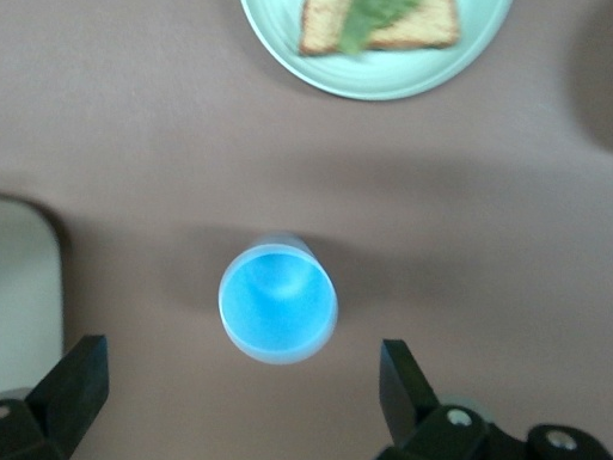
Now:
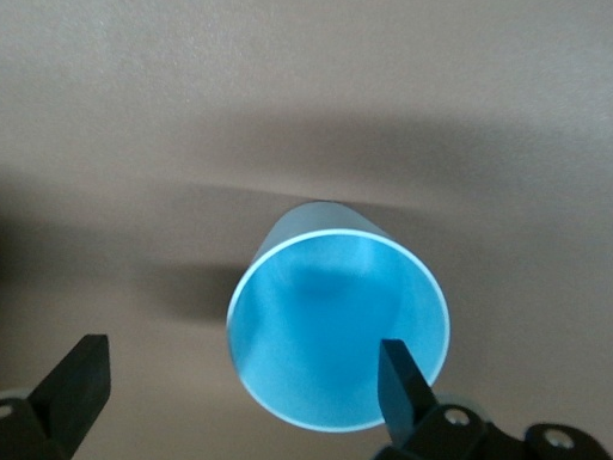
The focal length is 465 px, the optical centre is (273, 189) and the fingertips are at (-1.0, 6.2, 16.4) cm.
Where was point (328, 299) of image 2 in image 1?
[280, 293]
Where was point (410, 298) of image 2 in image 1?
[319, 294]
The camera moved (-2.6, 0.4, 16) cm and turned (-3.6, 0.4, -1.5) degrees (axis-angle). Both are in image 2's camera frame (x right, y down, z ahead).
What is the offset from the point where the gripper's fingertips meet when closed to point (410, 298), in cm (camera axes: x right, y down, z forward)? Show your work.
Same point in image 1: (319, 294)
Lens distortion: small
With the camera's turn undone = (319, 294) rotated by (3.6, -0.4, 1.5) degrees = (313, 265)
Shift in x = 313 - 410 = -97 px
Pixels from centre = 313 - 273 = 40 px
Depth = (focal length * move right - pixels from centre * move ahead) / shift = (465 * (-2.6) - 40 * 16) / (-97) = (-1209 - 640) / (-97) = -1849 / (-97) = 19.1 cm
Right of the camera = (x - centre x) * depth / focal length = (410 - 273) * 19.1 / 465 = 5.6 cm
Down from the camera = (y - centre y) * depth / focal length = (298 - 189) * 19.1 / 465 = 4.5 cm
From the fingertips = (right, down, depth) - fingertips = (5.6, 4.5, 19.1) - (-1.0, 6.2, 16.4) = (6.6, -1.7, 2.7) cm
If I closed now, would that point be between the fingertips? no
